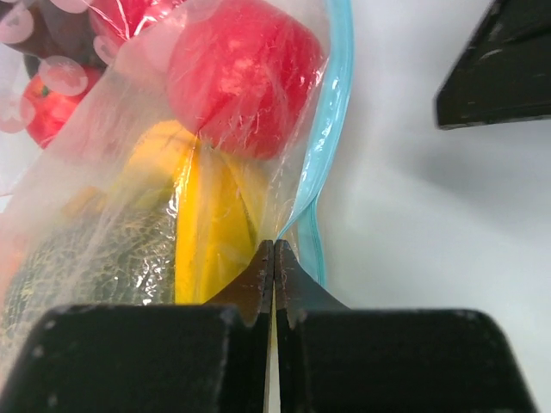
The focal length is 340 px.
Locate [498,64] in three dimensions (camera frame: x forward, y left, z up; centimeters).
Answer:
(8.8, -5.9, 3.7)

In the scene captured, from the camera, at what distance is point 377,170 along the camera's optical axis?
0.597ft

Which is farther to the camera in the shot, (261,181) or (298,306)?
(261,181)

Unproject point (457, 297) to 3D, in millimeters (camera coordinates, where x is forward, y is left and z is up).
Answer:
(156, -85, -43)

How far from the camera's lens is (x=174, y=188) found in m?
0.180

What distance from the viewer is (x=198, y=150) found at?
17.1 cm

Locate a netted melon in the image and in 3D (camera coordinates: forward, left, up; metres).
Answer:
(86, 267), at (0.174, 0.099, -0.032)

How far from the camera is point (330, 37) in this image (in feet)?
0.640

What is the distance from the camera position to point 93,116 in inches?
9.07

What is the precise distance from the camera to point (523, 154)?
15.3 cm

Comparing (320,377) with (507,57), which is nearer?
(320,377)

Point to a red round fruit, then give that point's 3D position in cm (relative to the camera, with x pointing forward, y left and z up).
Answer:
(238, 74), at (16.2, 1.9, 6.3)

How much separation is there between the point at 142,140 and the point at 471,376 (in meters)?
0.210

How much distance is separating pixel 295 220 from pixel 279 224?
1.1cm

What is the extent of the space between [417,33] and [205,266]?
0.164 metres

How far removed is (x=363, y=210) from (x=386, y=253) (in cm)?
2.6

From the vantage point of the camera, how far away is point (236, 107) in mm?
167

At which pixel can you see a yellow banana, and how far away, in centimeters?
(207, 223), 16.0 centimeters

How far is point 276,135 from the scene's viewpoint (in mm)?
178

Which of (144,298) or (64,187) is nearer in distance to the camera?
(144,298)
